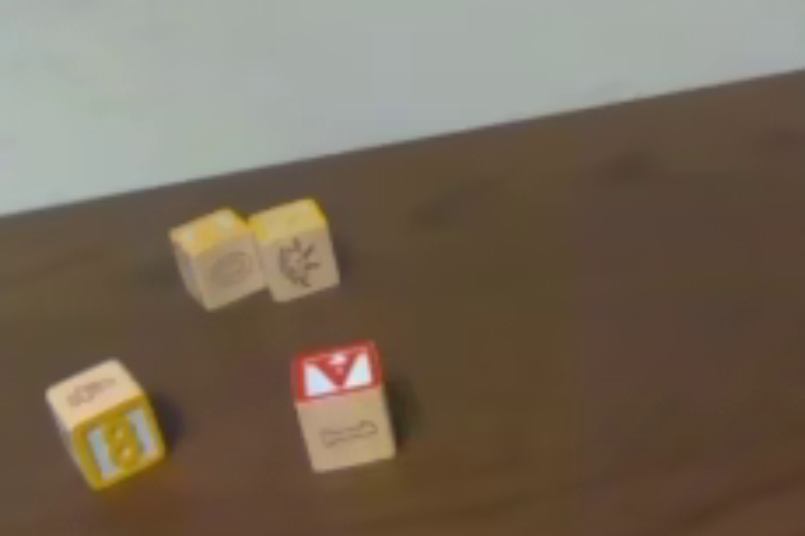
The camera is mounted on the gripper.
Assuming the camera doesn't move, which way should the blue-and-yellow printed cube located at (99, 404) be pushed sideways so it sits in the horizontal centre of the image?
Right.
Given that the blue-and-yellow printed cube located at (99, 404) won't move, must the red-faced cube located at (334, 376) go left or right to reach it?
Left.
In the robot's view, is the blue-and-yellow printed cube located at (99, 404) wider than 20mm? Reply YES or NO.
YES.
